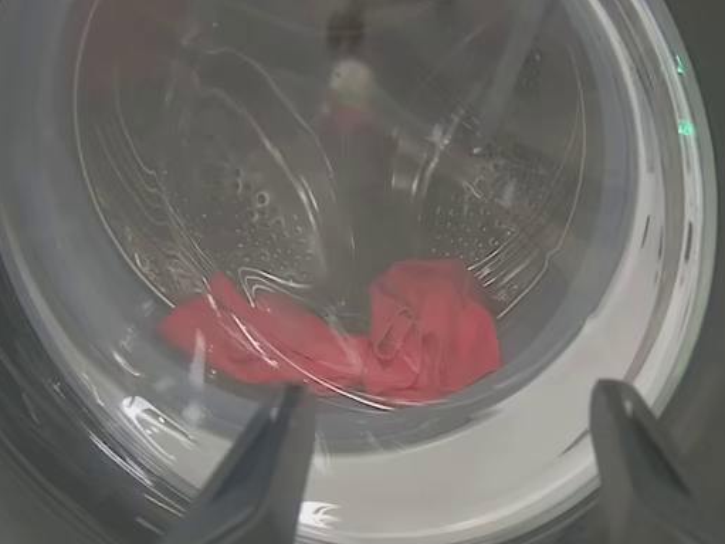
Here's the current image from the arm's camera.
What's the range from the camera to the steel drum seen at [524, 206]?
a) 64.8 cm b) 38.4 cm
b

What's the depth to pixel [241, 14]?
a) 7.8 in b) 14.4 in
b

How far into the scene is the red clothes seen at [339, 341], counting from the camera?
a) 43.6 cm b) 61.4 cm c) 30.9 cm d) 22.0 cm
a

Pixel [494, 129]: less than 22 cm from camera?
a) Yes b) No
b

